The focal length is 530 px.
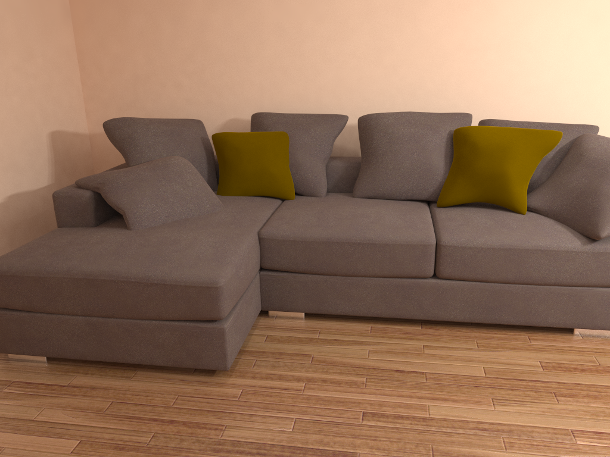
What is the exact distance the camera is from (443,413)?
7.57ft

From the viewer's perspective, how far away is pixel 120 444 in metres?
2.17

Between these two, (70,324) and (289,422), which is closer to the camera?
(289,422)

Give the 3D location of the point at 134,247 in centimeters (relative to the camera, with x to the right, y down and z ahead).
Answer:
(-87, 10, 270)

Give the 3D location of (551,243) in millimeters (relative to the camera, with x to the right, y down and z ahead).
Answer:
(1284, 79, 2753)

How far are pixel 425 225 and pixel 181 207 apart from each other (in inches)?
56.3

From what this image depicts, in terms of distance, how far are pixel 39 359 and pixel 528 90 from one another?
12.0ft

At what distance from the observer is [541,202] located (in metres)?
3.08

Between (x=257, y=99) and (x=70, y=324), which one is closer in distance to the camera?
(x=70, y=324)

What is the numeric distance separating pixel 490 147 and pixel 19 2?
332 cm

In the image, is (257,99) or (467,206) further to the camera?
(257,99)

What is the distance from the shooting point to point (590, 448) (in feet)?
6.84

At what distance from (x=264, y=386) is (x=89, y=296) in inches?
37.3

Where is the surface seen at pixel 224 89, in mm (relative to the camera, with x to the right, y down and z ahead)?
(-642, -1115, 4235)

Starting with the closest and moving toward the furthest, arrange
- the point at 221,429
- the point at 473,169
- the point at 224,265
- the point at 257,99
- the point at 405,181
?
the point at 221,429, the point at 224,265, the point at 473,169, the point at 405,181, the point at 257,99

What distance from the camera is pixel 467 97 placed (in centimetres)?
396

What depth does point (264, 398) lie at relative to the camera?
243cm

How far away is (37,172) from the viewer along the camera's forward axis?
3.91m

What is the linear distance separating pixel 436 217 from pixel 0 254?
289cm

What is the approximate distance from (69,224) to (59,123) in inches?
53.2

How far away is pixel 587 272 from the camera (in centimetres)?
276

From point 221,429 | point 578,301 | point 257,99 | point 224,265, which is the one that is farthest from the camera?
point 257,99

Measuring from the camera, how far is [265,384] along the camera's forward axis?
254 centimetres
